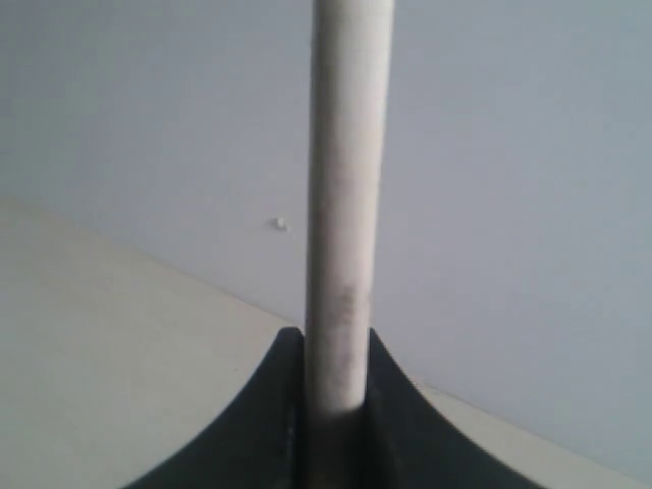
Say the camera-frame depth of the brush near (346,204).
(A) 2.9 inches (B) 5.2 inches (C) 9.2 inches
(A)
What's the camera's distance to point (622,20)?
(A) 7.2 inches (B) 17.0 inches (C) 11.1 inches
(B)
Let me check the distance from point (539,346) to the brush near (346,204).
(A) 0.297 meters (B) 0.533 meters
(B)
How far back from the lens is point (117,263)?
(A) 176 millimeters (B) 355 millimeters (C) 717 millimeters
(C)
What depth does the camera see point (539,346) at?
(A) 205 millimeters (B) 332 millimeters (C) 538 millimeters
(C)
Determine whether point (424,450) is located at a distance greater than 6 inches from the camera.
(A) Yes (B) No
(B)
